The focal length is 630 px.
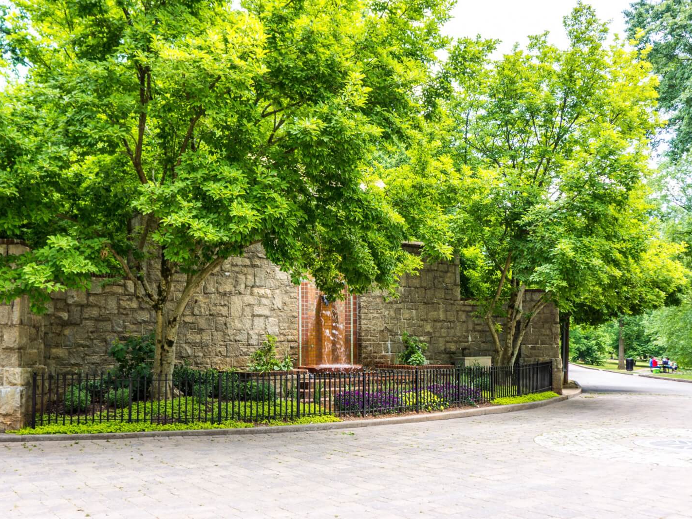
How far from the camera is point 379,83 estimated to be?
1171 cm

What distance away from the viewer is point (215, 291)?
16.6 meters

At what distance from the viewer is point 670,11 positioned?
2878 centimetres

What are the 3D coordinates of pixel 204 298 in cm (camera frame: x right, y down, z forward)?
(-369, 101, 1639)

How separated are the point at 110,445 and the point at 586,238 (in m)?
12.2

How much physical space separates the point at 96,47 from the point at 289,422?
7863mm

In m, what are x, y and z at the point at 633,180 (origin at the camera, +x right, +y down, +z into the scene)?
(7.37, -2.03, 16.00)

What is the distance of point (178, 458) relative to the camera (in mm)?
8948

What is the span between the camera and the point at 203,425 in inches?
456

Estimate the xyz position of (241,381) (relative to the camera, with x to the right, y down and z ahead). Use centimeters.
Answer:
(-237, 278, 1421)

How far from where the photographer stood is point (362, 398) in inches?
545

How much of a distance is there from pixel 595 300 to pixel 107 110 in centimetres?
1730

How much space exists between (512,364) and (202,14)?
13492 mm

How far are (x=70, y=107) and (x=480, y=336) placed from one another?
1654 cm

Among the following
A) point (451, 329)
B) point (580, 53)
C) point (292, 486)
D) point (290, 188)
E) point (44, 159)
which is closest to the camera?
point (292, 486)

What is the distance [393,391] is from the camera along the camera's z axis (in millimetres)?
14784

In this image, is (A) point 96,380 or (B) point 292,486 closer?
(B) point 292,486

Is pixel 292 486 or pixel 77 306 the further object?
pixel 77 306

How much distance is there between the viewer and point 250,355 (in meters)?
17.0

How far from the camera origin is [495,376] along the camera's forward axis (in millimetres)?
17670

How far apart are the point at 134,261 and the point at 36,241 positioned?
8.73 ft

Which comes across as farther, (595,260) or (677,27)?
(677,27)

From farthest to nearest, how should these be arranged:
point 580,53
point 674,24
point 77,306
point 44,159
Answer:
1. point 674,24
2. point 580,53
3. point 77,306
4. point 44,159
